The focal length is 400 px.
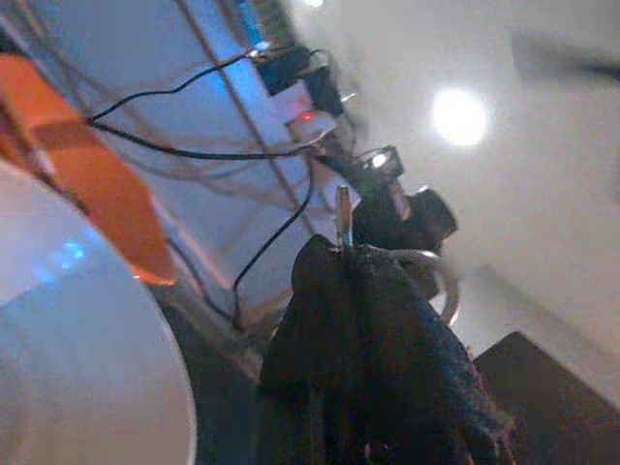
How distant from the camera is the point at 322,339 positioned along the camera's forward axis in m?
0.06

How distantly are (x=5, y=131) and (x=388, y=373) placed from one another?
27.6 cm

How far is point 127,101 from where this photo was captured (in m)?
0.45

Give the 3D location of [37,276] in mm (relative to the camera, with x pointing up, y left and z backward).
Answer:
(-21, 129, -182)

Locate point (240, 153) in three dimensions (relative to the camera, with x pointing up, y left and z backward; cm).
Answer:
(10.6, 9.6, -52.7)

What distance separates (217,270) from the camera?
1.964ft

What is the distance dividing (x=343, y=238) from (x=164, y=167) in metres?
0.47

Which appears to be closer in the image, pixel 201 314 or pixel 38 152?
pixel 38 152

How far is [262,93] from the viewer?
0.49 meters

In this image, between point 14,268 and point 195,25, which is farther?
point 195,25

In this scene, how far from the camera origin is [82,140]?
35.4 cm

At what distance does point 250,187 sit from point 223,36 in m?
0.20

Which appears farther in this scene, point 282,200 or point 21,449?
point 282,200

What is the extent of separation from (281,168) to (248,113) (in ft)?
0.29

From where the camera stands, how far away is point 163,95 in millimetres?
457

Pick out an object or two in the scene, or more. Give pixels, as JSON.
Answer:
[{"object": "thin metal utensil", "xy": [341, 214]}]

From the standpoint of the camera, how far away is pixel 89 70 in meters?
0.42

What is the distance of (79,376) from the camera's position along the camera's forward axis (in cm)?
17.6
